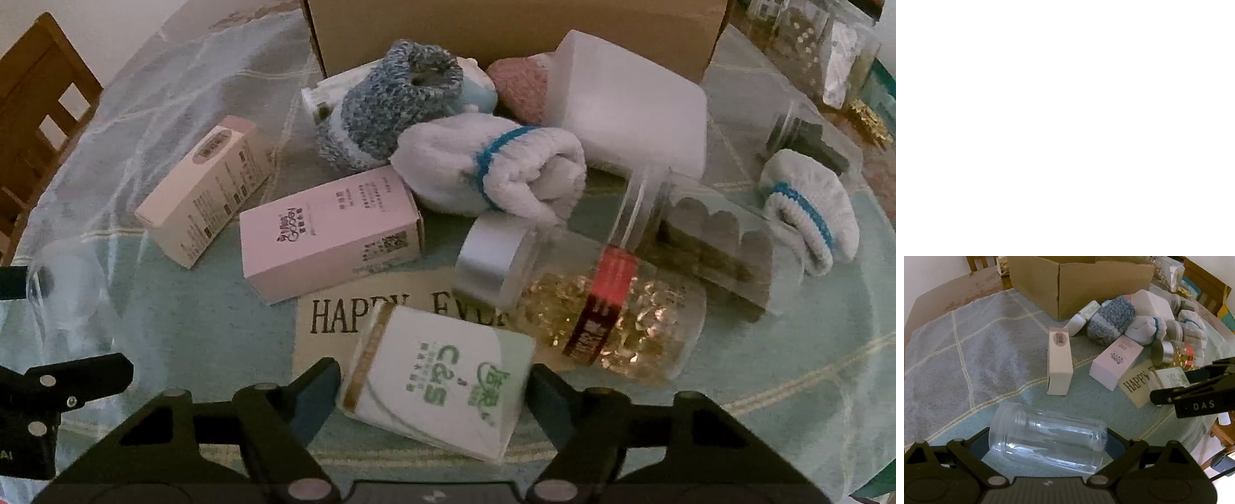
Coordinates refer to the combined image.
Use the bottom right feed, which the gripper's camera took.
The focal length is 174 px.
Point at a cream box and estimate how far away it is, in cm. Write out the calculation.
Position in the image: (1059, 360)
Endpoints: (1047, 361), (1072, 361)
Size in the image = 1072 − 1047 = 25 px
True size ≈ 2.6 cm
Depth = focal length × true size ÷ size in the image = 174 × 2.6 ÷ 25 = 18.1 cm
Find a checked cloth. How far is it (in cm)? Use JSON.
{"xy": [968, 353], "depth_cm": 24.6}
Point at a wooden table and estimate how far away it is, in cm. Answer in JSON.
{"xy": [961, 287], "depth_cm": 43.9}
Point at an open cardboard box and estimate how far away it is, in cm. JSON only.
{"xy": [1073, 276], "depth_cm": 22.2}
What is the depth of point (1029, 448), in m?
0.123
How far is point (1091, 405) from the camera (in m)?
0.196
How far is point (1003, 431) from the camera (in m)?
0.125
